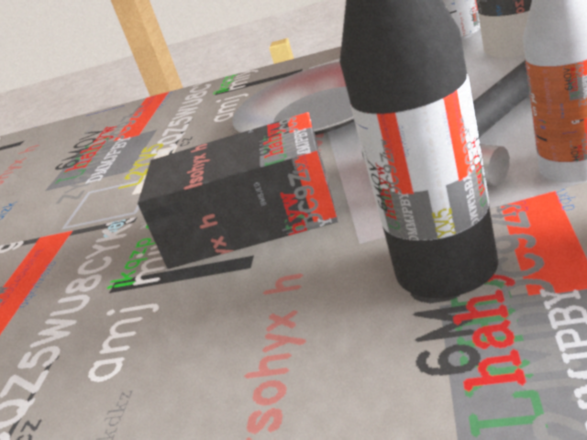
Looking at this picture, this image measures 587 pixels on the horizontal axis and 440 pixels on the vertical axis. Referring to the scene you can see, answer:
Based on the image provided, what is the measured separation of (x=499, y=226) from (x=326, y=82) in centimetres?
34.2

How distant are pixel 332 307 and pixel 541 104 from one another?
0.596 feet

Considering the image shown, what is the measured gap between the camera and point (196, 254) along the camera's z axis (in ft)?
1.602

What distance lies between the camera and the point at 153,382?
388mm

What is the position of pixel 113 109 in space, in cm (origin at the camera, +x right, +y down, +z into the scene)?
(-24.5, -15.0, 90.2)

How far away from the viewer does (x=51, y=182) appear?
0.726 meters

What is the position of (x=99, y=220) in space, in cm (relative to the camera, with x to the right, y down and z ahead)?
(-17.7, 0.0, 60.4)

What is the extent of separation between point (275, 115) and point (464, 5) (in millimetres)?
230

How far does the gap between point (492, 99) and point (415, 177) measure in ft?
0.712

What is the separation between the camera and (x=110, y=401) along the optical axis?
384 millimetres

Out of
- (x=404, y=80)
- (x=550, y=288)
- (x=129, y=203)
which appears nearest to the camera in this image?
(x=404, y=80)

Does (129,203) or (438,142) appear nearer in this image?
(438,142)

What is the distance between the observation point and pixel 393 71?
31.5 centimetres

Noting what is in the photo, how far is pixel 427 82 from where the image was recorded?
0.319 m

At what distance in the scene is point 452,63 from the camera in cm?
32.2

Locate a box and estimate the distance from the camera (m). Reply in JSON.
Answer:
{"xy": [237, 192], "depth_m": 0.466}

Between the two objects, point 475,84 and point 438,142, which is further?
point 475,84

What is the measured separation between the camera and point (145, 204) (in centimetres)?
46.6
